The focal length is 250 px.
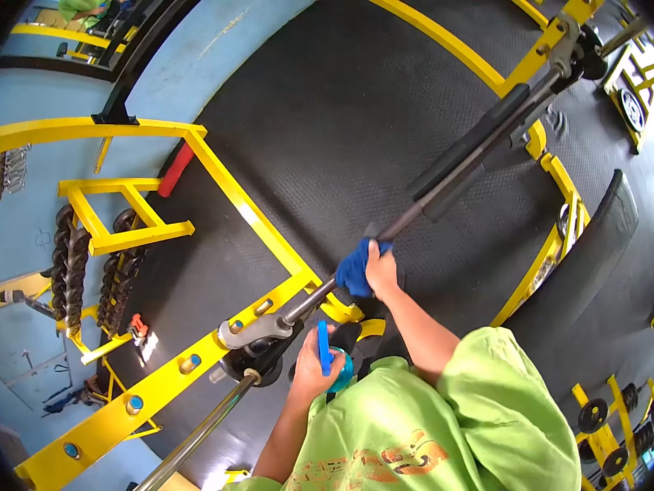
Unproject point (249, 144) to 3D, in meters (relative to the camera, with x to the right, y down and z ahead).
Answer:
(-0.409, -0.536, 1.216)

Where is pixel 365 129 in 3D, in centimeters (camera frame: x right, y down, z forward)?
(17.2, -52.9, 105.8)

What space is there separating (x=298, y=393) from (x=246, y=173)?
3.798ft

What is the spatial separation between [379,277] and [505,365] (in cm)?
30.6

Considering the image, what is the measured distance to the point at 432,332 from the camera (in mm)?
372

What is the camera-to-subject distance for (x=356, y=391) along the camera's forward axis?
0.357 m

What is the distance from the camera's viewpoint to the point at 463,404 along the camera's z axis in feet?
0.663

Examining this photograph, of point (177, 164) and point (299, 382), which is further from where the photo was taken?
point (177, 164)

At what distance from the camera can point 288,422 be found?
32.9cm

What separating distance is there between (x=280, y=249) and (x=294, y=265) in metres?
0.088

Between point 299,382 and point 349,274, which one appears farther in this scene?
point 349,274

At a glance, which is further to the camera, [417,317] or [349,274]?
[349,274]

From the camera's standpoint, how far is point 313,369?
0.379m

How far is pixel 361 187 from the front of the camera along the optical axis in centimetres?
112.3

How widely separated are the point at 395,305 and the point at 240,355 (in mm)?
482

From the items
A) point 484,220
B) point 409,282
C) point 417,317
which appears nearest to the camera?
point 417,317

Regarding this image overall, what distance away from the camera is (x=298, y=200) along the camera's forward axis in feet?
3.951

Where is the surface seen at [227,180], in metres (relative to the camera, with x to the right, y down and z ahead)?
(-0.464, -0.304, 1.078)

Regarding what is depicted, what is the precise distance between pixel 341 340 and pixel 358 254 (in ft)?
1.738

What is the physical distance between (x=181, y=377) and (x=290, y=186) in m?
0.983

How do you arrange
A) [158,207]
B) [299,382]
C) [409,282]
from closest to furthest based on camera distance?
[299,382]
[409,282]
[158,207]

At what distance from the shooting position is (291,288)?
2.956 feet

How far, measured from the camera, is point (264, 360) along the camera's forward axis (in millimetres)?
616
